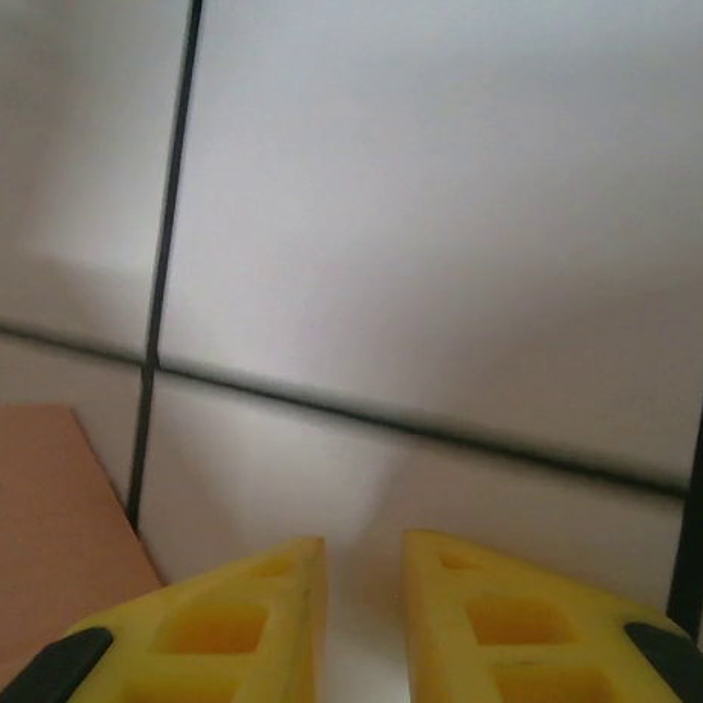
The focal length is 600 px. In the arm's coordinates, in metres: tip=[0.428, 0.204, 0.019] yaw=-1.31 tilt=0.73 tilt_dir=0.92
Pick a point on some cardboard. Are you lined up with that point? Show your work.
Cardboard: at (0, 539)
Spot straight below the gripper: (378, 557)
Offset right in the picture ≈ -0.058 m
Offset up in the picture ≈ 0.002 m
Picture right, in the arm's axes = (cos(yaw), sin(yaw)) = (cos(-1.31), sin(-1.31)) = (0.258, -0.966)
Picture up, in the arm's axes = (-sin(yaw), cos(yaw)) = (0.966, 0.258)
Move = offset right * picture right + offset up * picture up = -0.058 * (0.258, -0.966) + 0.002 * (0.966, 0.258) = (-0.013, 0.057) m
Goal = tip + move = (0.428, 0.204) + (-0.013, 0.057) = (0.415, 0.261) m
Length of the move = sqrt((-0.013)^2 + 0.057^2) = 0.058 m
Lined up (within 0.02 m)? 0.058 >= 0.02, so no
